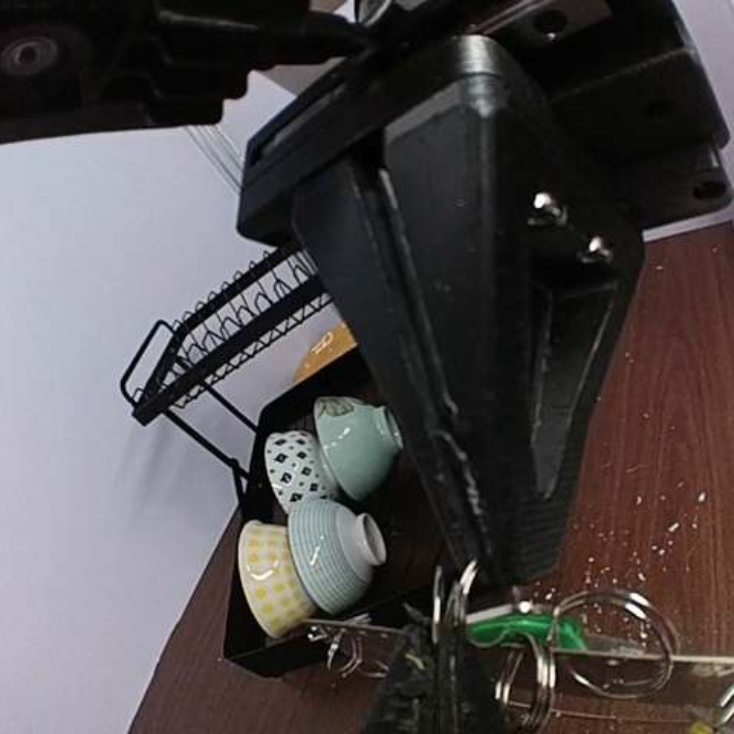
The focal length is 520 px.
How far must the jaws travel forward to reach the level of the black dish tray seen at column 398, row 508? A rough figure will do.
0.36 m.

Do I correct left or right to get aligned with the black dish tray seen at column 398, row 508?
Left.

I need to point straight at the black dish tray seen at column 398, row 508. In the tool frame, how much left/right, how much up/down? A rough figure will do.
Left: 0.04 m, down: 0.25 m.

